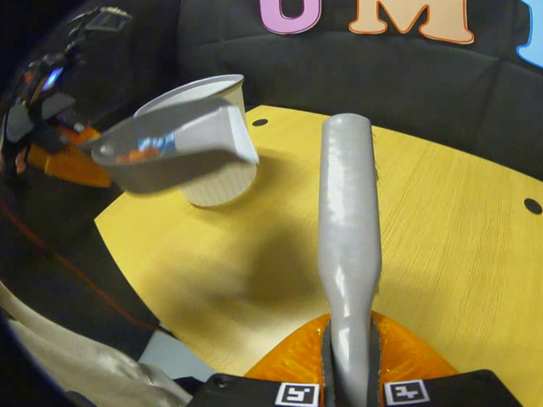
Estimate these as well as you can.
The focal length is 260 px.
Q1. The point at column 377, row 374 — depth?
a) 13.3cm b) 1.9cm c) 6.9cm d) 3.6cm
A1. c

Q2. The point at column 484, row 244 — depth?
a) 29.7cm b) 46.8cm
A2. a

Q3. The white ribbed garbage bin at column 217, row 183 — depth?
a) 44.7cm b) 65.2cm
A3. a

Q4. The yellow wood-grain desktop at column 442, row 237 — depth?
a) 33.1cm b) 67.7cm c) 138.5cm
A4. a

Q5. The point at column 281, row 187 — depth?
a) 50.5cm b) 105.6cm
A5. a

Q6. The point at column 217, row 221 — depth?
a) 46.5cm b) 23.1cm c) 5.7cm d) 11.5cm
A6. a

